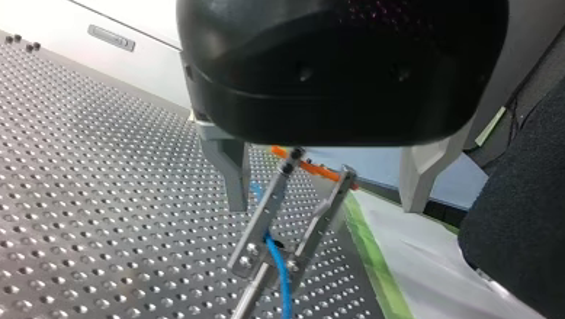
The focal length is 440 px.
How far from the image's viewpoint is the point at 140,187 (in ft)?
1.481

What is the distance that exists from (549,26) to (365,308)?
1.072 meters

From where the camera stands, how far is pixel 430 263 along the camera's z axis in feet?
2.183

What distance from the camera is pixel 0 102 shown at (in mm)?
489

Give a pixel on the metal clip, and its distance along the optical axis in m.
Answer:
(315, 231), 0.187 m

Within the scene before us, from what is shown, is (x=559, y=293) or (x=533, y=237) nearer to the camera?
(x=559, y=293)

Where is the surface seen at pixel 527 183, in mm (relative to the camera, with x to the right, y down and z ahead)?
(436, 43, 775)

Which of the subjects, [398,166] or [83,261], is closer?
[83,261]

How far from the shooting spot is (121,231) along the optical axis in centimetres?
36.8

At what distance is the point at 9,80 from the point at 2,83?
23 mm

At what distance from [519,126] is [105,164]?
3.664 ft

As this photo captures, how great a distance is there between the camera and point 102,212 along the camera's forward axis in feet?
1.256

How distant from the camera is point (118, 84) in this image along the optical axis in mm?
752

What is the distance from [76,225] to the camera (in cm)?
35.3

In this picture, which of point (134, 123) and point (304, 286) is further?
point (134, 123)

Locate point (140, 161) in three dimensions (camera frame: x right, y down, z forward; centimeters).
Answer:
(-16.3, 0.3, 51.1)

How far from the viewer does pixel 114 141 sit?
0.529m

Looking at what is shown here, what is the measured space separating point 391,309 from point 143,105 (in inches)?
19.04
